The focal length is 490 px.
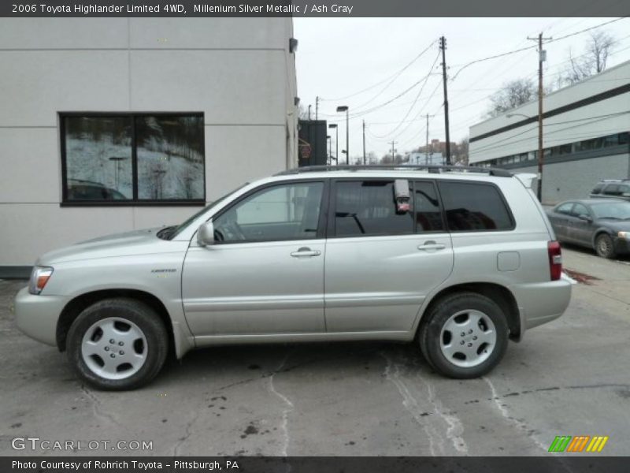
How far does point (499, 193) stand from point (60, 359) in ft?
14.5

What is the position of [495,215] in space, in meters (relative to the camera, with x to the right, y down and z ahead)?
(1.56, -0.18, 4.20)

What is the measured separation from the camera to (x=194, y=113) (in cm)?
816

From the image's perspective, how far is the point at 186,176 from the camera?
8375 millimetres

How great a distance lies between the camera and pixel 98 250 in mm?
3994

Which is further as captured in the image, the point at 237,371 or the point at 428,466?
the point at 237,371

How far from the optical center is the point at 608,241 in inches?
441

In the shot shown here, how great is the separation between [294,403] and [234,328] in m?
0.77

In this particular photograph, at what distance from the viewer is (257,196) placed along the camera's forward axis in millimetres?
4160

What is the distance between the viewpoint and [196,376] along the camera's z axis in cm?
429

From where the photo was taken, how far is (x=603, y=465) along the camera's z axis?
292cm

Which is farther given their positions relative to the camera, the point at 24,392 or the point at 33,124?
the point at 33,124

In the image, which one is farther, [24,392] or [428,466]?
[24,392]

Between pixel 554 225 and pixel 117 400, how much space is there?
1289cm

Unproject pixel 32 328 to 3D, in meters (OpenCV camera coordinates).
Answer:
(-2.28, 0.74, 3.93)

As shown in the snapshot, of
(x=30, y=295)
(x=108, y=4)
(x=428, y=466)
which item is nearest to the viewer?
(x=428, y=466)

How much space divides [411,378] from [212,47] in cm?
626

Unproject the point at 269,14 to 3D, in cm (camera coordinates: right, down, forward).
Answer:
(-74, -362, 796)

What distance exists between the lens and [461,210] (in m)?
4.20

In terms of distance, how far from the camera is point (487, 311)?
410cm

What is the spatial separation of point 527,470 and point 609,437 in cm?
78

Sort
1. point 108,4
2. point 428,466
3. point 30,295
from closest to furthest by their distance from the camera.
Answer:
point 428,466, point 30,295, point 108,4

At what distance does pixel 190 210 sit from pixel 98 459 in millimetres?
5548
